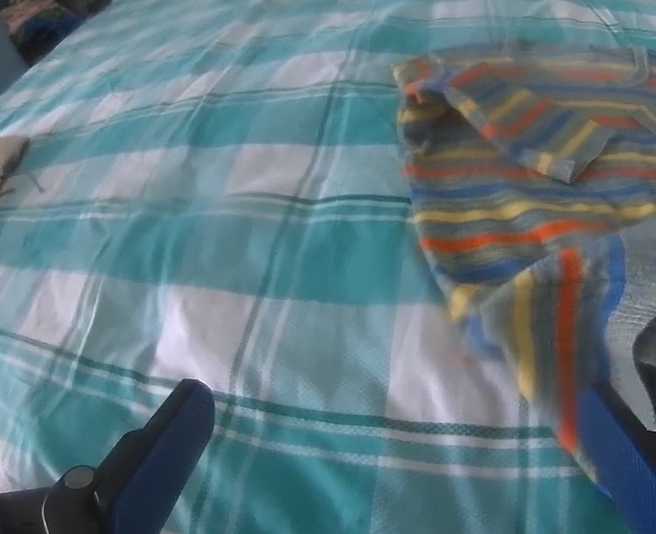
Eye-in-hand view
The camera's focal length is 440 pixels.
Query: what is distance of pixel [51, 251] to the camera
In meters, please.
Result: 0.390 m
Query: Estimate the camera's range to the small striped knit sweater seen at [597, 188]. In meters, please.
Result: 0.286 m
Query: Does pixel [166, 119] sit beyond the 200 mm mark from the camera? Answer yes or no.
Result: yes
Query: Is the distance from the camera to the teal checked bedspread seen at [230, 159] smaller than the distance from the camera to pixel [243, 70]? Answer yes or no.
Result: yes
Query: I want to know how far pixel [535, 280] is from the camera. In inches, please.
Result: 8.3 in
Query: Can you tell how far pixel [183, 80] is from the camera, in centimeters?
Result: 54.7 cm
